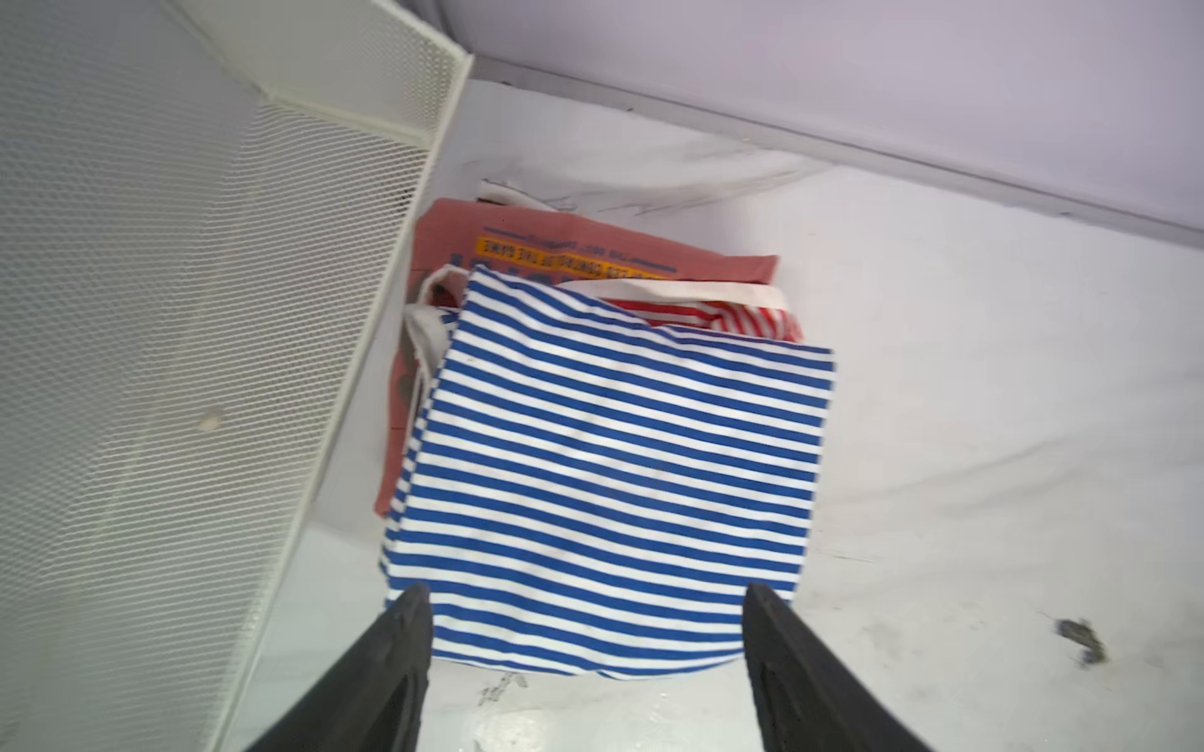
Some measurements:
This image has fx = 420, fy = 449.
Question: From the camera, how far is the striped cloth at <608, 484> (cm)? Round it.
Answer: 22 centimetres.

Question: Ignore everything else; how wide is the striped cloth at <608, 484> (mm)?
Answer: 207 millimetres.

